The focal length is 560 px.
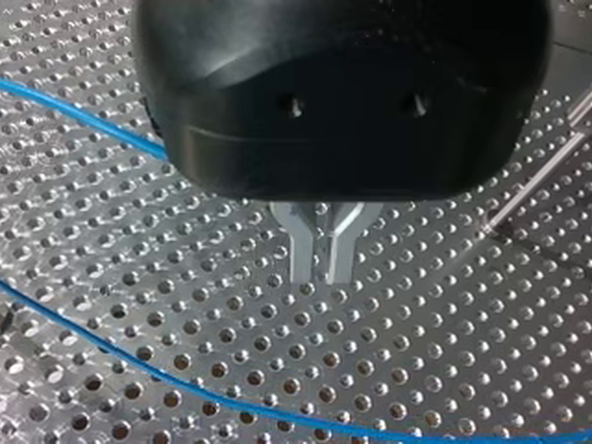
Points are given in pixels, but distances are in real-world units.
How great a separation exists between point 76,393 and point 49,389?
0.53 inches

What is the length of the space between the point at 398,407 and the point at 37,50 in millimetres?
331

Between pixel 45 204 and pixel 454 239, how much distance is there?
0.257 metres

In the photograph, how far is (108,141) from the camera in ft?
1.174

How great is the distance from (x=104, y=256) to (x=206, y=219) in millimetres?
65

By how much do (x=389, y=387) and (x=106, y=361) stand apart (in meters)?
0.153

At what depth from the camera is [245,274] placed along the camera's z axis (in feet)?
1.095

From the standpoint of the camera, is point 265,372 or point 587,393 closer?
point 265,372

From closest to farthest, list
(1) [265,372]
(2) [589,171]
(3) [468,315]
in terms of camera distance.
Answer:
(1) [265,372] → (3) [468,315] → (2) [589,171]

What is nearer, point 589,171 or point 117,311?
point 117,311

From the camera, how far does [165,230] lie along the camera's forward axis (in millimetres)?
334

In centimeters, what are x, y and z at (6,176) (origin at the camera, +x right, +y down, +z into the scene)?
(-17.1, -2.7, 32.9)

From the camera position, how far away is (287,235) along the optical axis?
35.0 centimetres

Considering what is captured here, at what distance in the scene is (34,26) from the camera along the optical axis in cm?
39.5

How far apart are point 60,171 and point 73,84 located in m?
0.069

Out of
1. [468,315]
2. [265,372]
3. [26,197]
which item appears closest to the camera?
[265,372]

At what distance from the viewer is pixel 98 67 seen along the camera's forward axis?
38.8 centimetres

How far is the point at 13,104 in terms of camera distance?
1.171 ft

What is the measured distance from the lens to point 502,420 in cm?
31.8

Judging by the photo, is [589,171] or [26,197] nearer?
[26,197]

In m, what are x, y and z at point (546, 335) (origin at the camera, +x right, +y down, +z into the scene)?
(0.155, 0.071, 0.354)

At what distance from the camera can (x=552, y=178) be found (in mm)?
428

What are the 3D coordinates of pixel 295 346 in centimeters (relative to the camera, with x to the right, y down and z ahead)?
(-0.1, 7.0, 31.5)
